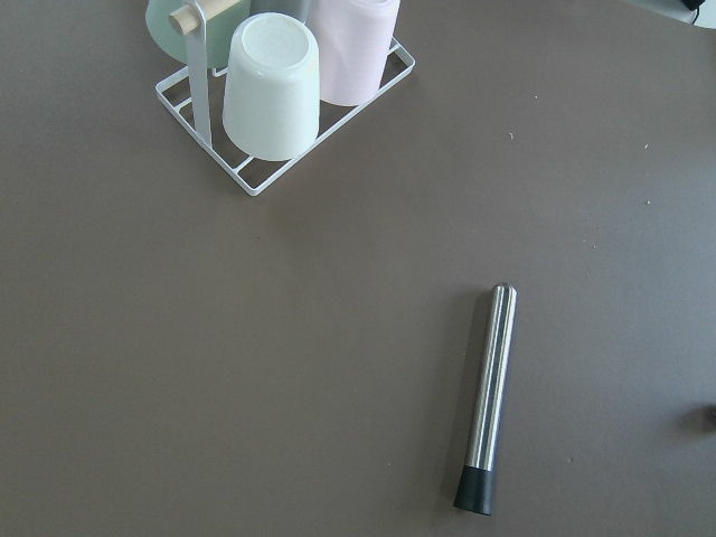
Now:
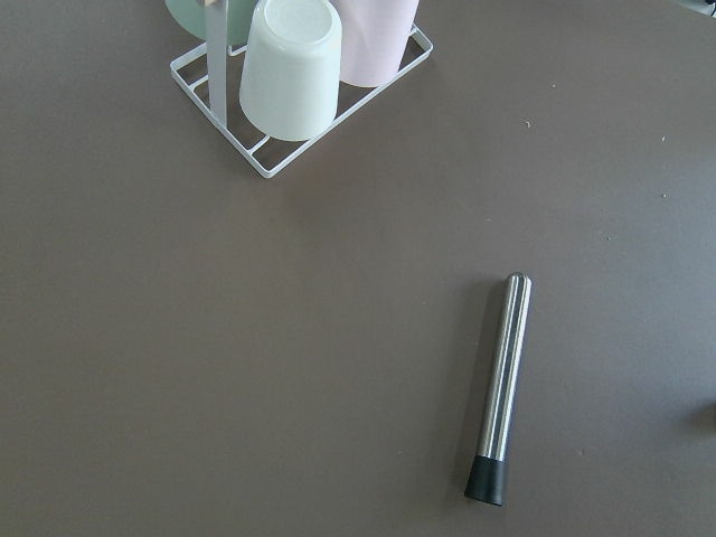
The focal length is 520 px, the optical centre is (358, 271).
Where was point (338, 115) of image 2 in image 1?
[320, 134]
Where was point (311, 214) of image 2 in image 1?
[297, 230]
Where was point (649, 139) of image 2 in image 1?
[632, 147]
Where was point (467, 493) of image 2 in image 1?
[455, 504]
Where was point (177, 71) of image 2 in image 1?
[162, 92]
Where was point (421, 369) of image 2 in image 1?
[408, 381]
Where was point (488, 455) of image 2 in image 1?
[476, 465]
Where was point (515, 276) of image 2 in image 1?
[500, 287]
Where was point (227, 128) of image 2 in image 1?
[212, 147]
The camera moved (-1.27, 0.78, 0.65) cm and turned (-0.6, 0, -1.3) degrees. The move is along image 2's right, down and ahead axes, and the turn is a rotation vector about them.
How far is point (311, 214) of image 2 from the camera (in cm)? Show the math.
Match in image 1: (297, 230)
Lens distortion: small
Corrected for the turn = (297, 230) rotated by (0.6, 0, 1.3) degrees = (298, 223)
Shift in x = 298 - 311 = -13 px
Pixels from centre = 298 - 358 = -60 px
Depth = (focal length · move right - pixels from centre · move ahead) / shift = (520 · (-1.27) - (-60) · 0.65) / (-13) = (-660.4 - (-39)) / (-13) = -621.4 / (-13) = 47.8 cm
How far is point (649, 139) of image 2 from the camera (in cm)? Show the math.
Match in image 1: (632, 147)
Lens distortion: small
Corrected for the turn = (632, 147) rotated by (0.6, 0, 1.3) degrees = (635, 148)
Shift in x = 635 - 649 = -14 px
Pixels from centre = 635 - 358 = 277 px
Depth = (focal length · move right - pixels from centre · move ahead) / shift = (520 · (-1.27) - 277 · 0.65) / (-14) = (-660.4 - 180.05) / (-14) = -840.45 / (-14) = 60.0 cm
